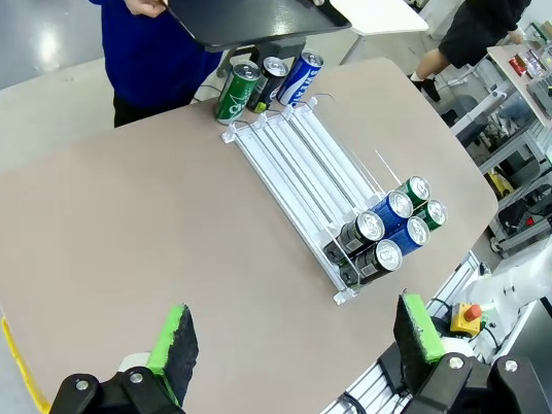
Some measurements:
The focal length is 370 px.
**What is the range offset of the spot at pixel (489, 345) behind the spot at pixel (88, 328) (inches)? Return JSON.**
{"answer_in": 17.8}

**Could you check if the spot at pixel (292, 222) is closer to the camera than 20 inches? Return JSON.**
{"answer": false}

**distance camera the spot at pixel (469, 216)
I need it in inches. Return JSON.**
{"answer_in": 35.8}

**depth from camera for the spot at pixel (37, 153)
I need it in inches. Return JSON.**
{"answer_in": 54.4}

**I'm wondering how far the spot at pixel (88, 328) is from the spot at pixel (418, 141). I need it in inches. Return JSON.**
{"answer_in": 34.8}

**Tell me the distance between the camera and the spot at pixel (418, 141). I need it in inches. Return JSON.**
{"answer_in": 37.5}

